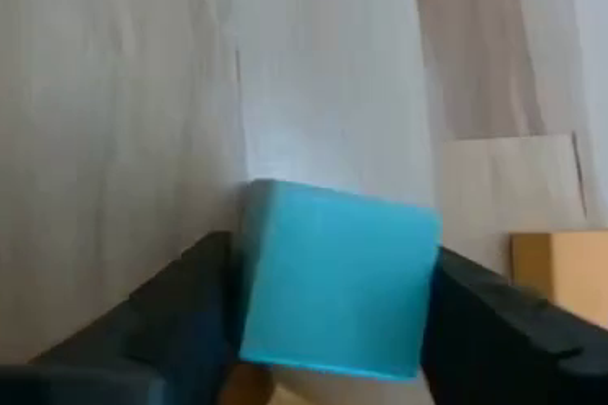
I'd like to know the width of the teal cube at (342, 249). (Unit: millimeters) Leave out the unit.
31
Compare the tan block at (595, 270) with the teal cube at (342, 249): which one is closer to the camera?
teal cube
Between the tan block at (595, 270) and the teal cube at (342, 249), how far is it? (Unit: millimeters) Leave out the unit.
64
